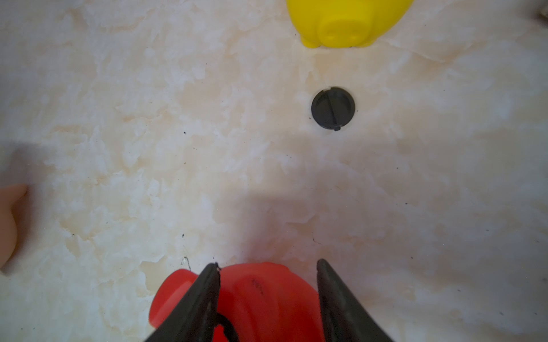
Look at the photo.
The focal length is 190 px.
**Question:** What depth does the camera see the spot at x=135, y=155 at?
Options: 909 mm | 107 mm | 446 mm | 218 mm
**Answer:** 218 mm

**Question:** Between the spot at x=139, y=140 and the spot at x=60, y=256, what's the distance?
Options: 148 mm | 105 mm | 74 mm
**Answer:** 148 mm

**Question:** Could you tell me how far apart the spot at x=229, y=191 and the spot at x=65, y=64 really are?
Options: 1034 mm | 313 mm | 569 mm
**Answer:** 313 mm

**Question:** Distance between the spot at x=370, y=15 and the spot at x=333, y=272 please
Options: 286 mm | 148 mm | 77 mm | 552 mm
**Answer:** 148 mm

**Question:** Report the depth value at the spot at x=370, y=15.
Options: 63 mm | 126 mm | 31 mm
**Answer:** 126 mm

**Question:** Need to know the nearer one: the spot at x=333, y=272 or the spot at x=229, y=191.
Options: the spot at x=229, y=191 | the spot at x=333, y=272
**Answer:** the spot at x=333, y=272

